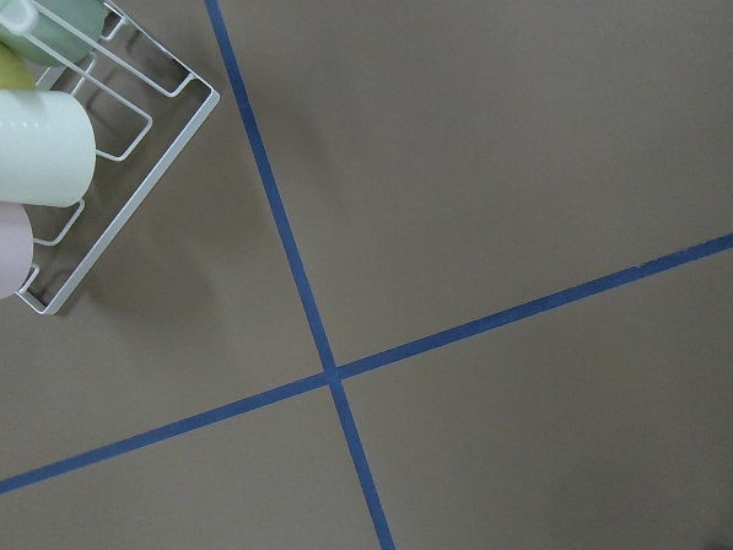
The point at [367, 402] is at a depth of 424 mm.
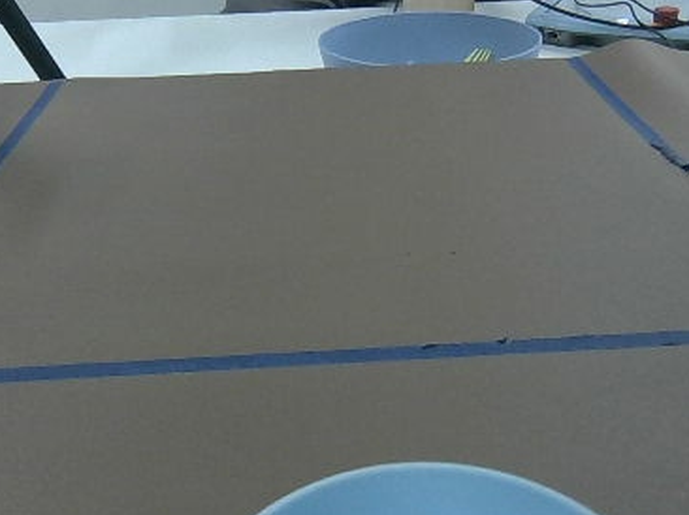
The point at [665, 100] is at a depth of 604 mm.
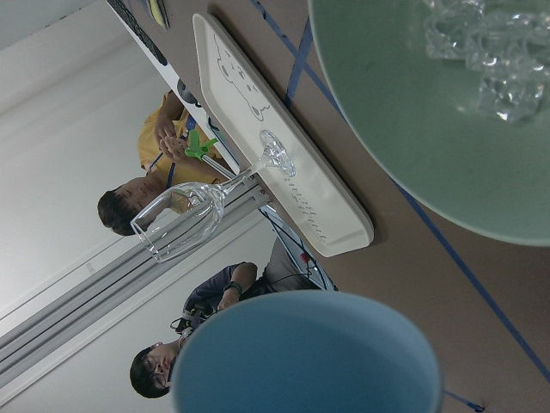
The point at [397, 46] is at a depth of 182 mm.
